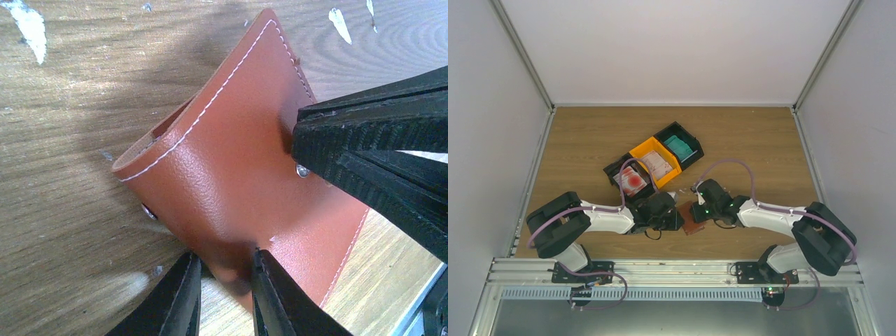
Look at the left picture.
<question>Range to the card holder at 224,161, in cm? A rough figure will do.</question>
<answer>approximately 8 centimetres</answer>
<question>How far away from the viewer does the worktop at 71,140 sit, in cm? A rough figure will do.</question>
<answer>approximately 7 centimetres</answer>
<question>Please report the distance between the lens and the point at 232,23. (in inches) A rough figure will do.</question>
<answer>approximately 4 inches</answer>
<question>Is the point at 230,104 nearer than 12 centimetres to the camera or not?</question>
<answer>yes</answer>
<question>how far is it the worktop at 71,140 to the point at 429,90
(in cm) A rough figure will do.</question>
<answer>approximately 9 centimetres</answer>
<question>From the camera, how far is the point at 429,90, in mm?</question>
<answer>approximately 70 millimetres</answer>
